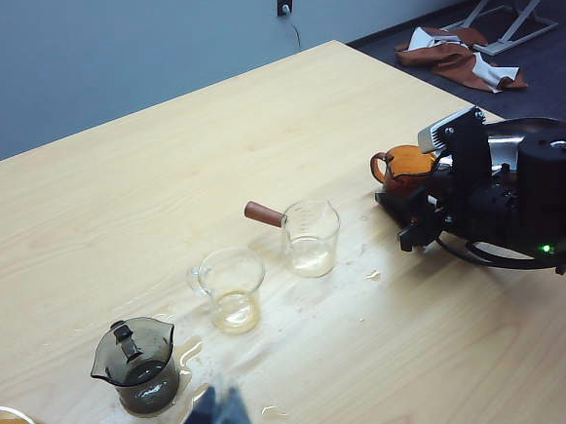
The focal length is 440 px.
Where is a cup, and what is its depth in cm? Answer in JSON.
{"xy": [229, 276], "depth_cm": 47.3}
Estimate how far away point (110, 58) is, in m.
1.792
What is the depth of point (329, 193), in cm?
56.7
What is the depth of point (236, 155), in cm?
62.9
